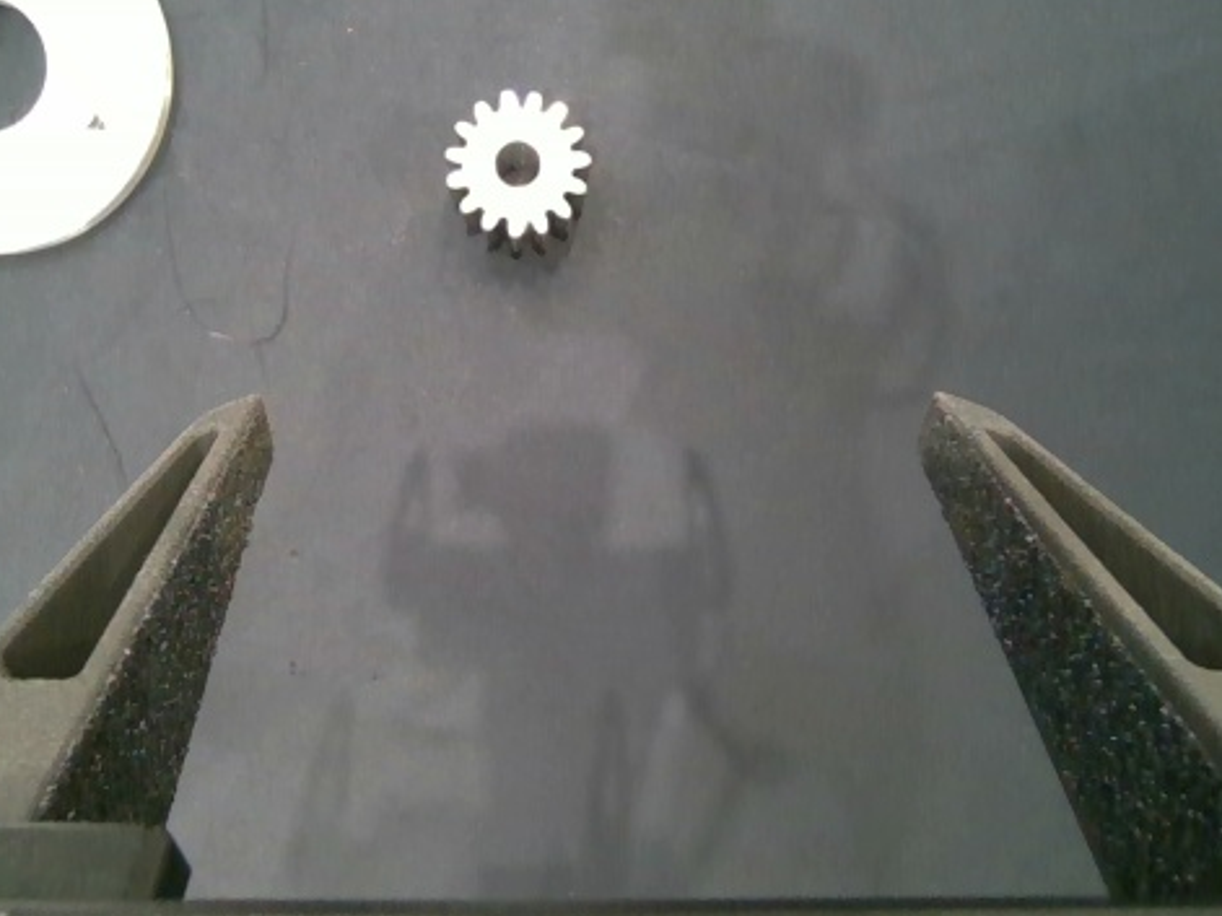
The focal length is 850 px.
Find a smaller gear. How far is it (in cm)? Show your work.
Pixel: (520, 162)
Edge pixels: (491, 239), (542, 103)
Apparent size = sqrt((542 - 491)^2 + (239 - 103)^2) = 145 px
True size: about 4.8 cm
Depth = focal length * true size / apparent size = 850 * 4.8 / 145 = 28.1 cm
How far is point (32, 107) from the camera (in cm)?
31.8
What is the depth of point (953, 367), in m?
0.32
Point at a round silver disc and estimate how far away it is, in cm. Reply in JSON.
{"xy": [14, 188], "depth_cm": 31.4}
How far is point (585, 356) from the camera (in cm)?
31.9
